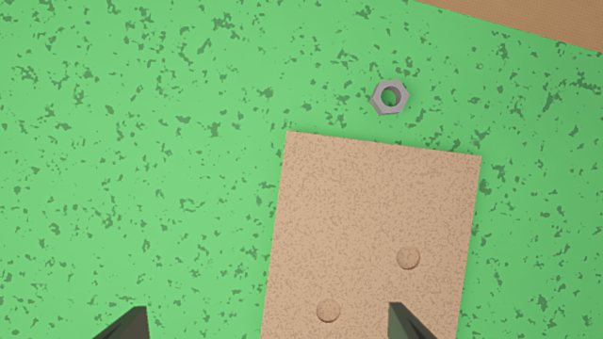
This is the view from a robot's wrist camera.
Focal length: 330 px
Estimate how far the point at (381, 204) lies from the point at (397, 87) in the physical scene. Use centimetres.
~11.8 cm
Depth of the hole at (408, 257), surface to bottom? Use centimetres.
~0.5 cm
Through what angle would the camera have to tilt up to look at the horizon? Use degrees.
~88 degrees
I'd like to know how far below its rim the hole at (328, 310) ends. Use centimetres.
~0.5 cm
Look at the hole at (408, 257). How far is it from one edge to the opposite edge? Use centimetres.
~2.5 cm
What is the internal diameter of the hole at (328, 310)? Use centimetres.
~2.5 cm
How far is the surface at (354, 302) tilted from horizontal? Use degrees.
~0 degrees
